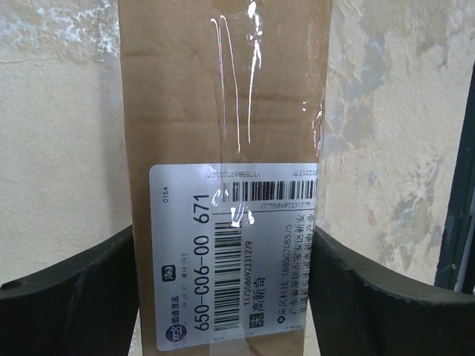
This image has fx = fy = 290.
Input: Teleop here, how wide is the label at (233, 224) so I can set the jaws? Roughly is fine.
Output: About 6 cm.
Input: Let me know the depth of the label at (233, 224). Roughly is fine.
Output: About 11 cm.
